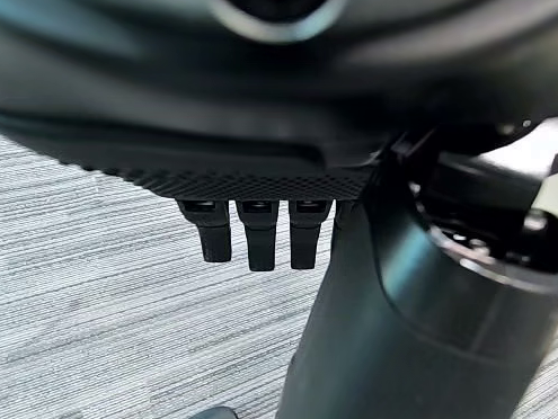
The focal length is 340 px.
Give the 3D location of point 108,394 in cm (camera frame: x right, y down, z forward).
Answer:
(-26.8, 29.2, 53.0)

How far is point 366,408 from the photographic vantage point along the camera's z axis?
0.221 feet

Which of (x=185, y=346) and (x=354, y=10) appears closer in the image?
(x=354, y=10)

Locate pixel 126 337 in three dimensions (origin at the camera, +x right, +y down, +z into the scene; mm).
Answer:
(-252, 213, 564)

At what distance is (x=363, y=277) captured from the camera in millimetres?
66

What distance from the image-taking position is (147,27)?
4.7 centimetres

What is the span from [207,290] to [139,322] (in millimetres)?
123

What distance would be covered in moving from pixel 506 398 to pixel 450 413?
0.01 metres

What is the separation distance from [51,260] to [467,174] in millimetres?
679

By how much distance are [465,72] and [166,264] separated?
0.63m

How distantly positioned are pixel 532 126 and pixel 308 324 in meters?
0.06

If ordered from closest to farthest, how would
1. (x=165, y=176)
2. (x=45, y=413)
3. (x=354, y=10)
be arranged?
(x=354, y=10), (x=165, y=176), (x=45, y=413)

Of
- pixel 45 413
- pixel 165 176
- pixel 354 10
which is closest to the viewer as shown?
pixel 354 10

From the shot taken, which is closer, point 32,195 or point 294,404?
point 294,404

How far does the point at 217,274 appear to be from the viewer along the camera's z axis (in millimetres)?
632

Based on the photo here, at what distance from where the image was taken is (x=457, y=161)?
60 mm

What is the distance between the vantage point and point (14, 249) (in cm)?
58.5

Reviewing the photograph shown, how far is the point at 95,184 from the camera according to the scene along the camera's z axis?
65.2 cm

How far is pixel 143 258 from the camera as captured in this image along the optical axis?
2.019 ft

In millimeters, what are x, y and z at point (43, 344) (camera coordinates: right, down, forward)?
(-371, 213, 541)

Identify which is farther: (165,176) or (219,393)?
(219,393)

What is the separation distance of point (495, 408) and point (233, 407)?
58.1cm

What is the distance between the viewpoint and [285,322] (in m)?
0.62
